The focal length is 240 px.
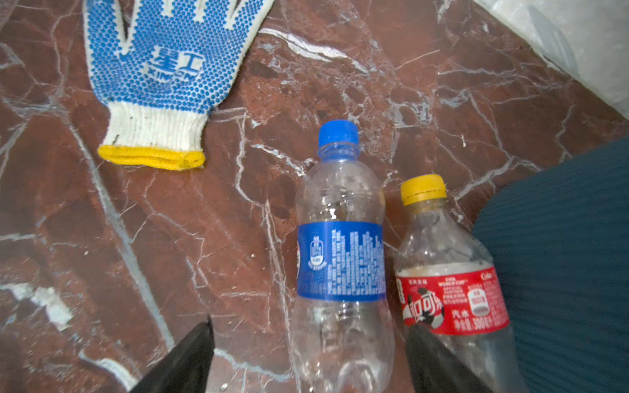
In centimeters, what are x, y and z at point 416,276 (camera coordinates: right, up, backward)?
(6.5, -4.8, -15.5)

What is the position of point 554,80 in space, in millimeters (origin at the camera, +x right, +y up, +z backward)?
(266, 121, -275)

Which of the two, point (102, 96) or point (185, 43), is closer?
point (102, 96)

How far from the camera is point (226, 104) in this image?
208mm

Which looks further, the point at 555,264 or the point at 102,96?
the point at 102,96

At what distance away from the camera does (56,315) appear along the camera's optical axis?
0.15m

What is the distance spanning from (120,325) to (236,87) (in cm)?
19.4

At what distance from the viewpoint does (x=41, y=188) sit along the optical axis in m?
0.17

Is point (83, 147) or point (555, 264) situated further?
point (83, 147)

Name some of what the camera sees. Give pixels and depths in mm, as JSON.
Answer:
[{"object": "red-label bottle", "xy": [449, 300], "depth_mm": 141}, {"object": "glove", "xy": [167, 65], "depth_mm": 201}, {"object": "blue-label bottle", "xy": [339, 259], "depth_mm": 135}]

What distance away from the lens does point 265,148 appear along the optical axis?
0.672ft

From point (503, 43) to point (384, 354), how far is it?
33.1 cm

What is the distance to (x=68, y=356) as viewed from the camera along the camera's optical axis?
0.15 metres

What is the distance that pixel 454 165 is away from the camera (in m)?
0.23

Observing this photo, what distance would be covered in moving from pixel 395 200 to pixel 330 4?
20.3cm

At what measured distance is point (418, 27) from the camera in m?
0.26

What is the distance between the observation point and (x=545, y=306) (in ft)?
0.47

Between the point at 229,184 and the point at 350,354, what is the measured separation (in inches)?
5.56
